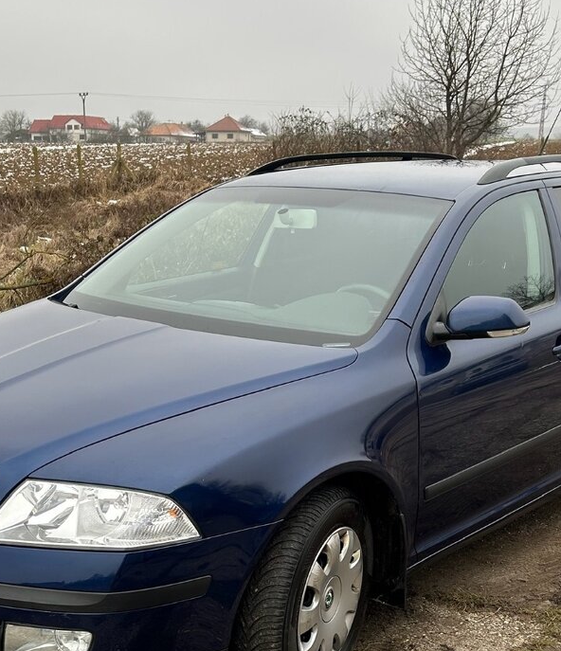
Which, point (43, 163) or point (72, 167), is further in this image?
point (43, 163)

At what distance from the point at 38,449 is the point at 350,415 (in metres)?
0.95

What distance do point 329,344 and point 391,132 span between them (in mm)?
16210

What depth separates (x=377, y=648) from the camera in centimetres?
322

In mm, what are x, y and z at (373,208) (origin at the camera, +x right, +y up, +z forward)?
(376, 470, 3691)

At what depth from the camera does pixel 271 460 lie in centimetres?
254

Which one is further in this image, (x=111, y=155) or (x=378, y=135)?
(x=111, y=155)

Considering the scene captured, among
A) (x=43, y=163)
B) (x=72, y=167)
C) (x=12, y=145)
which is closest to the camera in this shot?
(x=72, y=167)

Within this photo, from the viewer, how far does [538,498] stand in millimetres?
3876

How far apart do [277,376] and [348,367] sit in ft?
0.86

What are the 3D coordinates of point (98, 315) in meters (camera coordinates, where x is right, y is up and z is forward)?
(-0.71, 0.04, 3.51)

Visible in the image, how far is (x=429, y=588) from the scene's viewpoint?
3706mm

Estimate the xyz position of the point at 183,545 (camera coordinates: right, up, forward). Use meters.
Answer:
(-0.25, -0.58, 2.35)

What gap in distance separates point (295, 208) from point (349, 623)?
175 centimetres

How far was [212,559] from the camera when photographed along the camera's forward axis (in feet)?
7.91

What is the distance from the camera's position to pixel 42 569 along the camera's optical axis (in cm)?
227

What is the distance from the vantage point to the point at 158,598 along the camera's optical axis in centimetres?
234

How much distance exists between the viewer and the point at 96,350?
306cm

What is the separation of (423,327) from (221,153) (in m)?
28.6

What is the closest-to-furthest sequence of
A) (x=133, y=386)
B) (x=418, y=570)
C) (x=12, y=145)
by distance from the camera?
(x=133, y=386) < (x=418, y=570) < (x=12, y=145)

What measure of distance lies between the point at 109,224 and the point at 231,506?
10.8 m

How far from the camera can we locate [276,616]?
2.56 meters

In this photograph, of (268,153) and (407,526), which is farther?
(268,153)
